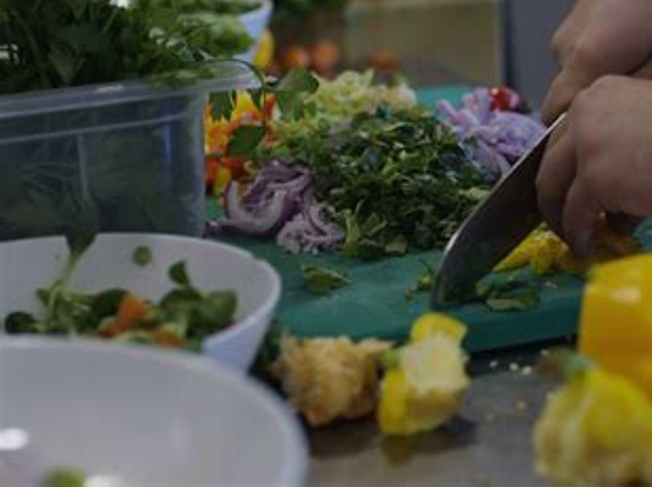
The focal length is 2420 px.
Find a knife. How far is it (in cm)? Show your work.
Position in the image: (492, 228)
Endpoints: (437, 306), (564, 117)
Size in pixels = √((564 − 437)² + (306 − 117)²) = 228 px
Physical size ≈ 15.8 cm
Depth = focal length × physical size / size in pixels = 2420 × 15.8 / 228 = 167.7 cm
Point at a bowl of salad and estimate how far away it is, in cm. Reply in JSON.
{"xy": [203, 3], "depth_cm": 248.5}
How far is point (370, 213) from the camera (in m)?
1.784
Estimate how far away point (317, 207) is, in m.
1.786
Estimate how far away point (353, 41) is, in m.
3.066
